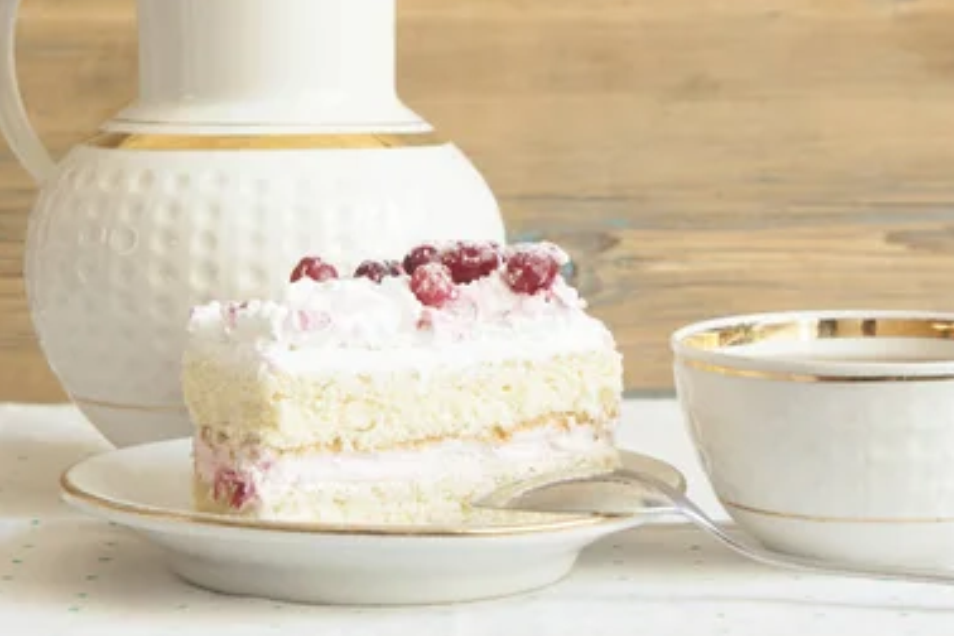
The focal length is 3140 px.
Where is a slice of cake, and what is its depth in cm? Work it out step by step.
Location: (397, 384)
Edge pixels: (195, 420), (614, 349)
Size in pixels = √((614 - 195)² + (420 - 349)²) = 425 px
Real size ≈ 10.2 cm
Distance from the camera = focal length · real size / size in pixels = 3140 · 10.2 / 425 = 75.4 cm
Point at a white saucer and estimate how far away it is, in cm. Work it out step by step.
Location: (334, 546)
Edge pixels: (66, 500), (682, 485)
Size in pixels = √((682 - 66)² + (500 - 485)²) = 616 px
Real size ≈ 13.9 cm
Distance from the camera = focal length · real size / size in pixels = 3140 · 13.9 / 616 = 70.9 cm
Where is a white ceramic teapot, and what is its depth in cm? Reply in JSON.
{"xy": [228, 104], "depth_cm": 83.7}
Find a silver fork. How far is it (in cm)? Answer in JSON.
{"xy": [677, 503], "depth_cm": 73.4}
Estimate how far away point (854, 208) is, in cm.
109.2
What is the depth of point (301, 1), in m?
0.84
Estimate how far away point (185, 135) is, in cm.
83.2
